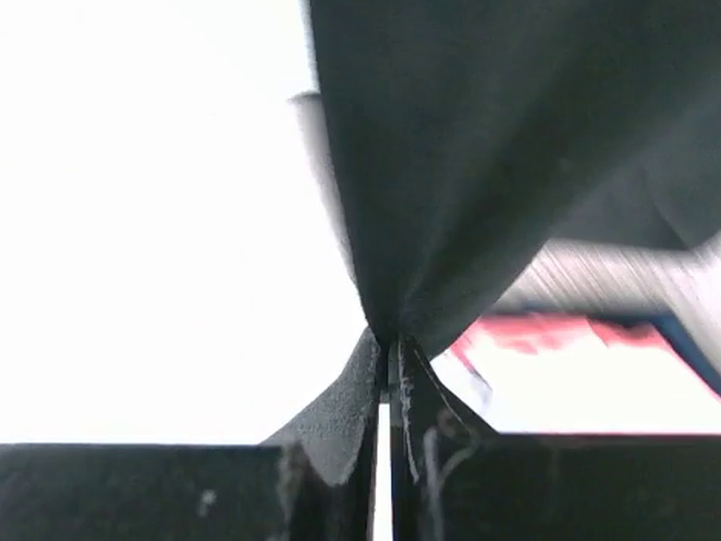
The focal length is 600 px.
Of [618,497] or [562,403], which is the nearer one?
[618,497]

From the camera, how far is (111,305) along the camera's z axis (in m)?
0.476

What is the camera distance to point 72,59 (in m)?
0.457

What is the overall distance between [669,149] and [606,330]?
0.181 m

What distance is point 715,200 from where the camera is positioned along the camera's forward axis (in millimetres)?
303

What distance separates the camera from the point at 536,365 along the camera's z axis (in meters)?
0.498

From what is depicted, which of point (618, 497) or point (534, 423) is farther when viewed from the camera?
point (534, 423)

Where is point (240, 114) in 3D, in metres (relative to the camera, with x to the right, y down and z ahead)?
(-0.090, -0.118, 0.459)

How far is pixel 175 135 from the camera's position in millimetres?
512

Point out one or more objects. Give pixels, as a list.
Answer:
- black t-shirt [557, 83]

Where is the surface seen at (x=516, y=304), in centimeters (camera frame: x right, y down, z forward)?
(13.1, 2.8, 49.9)

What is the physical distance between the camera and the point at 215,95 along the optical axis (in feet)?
1.484

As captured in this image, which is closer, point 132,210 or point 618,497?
point 618,497

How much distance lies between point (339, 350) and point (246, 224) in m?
0.169

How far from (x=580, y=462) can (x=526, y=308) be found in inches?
18.64

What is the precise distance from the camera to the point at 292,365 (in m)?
0.593

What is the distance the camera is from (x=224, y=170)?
543 mm

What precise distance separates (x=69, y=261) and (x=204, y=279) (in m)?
0.110
